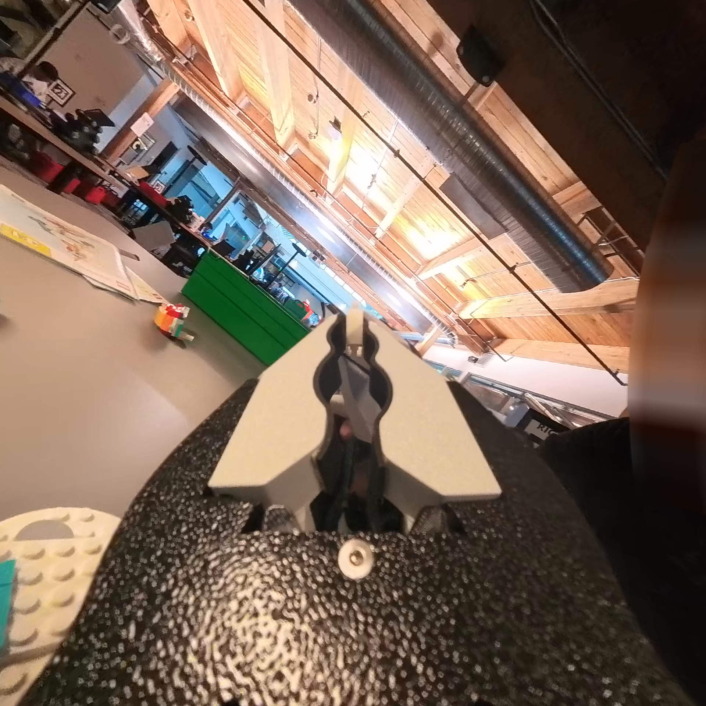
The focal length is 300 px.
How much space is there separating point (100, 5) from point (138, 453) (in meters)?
3.50

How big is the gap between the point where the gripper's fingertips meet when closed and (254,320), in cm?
45.1

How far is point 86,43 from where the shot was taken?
4.63 meters

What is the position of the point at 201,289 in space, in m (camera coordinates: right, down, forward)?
(-0.289, -0.121, 0.564)

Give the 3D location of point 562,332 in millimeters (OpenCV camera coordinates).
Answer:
(3252, -317, 4600)

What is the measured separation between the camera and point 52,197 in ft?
1.61

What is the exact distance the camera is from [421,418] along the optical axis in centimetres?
8.1

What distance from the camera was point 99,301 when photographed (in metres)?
0.29

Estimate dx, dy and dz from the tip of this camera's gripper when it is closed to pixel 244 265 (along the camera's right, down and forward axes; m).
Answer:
(-1.029, -0.818, 2.661)

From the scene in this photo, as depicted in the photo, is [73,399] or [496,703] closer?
[496,703]

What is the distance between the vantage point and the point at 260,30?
344.9 cm

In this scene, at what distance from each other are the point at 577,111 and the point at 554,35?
0.44m

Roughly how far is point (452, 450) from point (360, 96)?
4.47 metres

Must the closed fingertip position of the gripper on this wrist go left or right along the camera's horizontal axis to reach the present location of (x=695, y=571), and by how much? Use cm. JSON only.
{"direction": "right", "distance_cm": 24.8}

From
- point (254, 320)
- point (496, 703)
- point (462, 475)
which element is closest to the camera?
point (496, 703)

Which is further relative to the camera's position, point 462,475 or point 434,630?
point 462,475

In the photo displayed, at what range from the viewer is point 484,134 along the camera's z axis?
219.3 cm

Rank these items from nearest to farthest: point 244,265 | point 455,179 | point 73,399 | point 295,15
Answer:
point 73,399 → point 455,179 → point 244,265 → point 295,15

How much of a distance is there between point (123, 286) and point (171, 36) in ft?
24.26

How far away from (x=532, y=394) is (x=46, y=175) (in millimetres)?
7428

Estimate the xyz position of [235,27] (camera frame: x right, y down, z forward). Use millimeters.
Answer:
(-1629, -4506, 4094)

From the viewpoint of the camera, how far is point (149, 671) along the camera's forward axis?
0.04 meters

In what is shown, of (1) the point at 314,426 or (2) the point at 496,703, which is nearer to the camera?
(2) the point at 496,703

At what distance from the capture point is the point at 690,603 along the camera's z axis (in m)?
0.21

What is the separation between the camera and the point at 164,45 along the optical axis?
496.9cm

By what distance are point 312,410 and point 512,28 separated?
2760mm

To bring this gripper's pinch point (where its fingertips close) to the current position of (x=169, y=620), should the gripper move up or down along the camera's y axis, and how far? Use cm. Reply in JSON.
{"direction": "down", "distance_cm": 5.4}
